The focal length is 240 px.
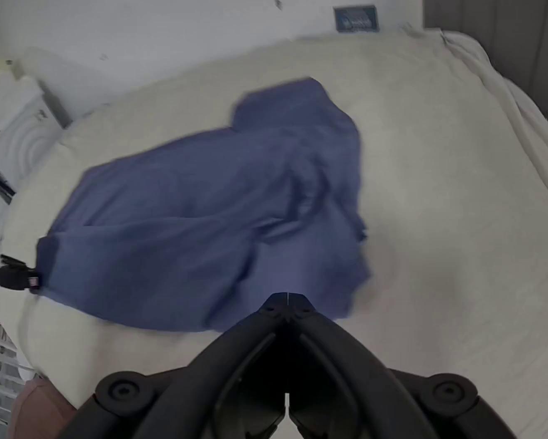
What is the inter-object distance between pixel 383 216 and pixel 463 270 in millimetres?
103

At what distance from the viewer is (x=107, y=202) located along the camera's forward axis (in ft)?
1.238

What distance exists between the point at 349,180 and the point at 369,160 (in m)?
0.043

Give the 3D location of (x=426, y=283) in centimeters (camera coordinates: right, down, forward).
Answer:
(13.9, 6.4, 18.4)

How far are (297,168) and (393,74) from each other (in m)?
0.323

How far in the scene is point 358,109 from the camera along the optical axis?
1.108 ft

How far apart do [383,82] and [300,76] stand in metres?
0.192

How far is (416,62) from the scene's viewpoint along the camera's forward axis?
0.386 meters

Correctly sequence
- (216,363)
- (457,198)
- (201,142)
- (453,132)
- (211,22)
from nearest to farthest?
(216,363), (457,198), (453,132), (201,142), (211,22)

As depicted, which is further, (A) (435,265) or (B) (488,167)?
(B) (488,167)

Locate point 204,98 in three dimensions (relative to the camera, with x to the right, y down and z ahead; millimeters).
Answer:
(-183, -303, 530)

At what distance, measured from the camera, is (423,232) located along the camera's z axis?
0.686ft

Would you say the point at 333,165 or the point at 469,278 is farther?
the point at 333,165

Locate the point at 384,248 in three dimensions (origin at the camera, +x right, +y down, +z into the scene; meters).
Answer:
(0.108, 0.030, 0.215)

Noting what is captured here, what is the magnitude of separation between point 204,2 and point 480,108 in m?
1.056

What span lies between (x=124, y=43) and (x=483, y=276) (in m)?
1.490

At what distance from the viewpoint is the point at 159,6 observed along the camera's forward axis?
2.197 feet

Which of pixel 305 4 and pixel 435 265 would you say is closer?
pixel 435 265

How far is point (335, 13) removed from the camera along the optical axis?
2.212 feet

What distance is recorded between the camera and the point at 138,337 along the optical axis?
0.232 meters

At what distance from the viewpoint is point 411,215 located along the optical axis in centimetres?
22.2

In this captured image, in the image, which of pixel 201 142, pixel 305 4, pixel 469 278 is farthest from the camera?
pixel 305 4

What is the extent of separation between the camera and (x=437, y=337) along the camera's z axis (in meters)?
0.157
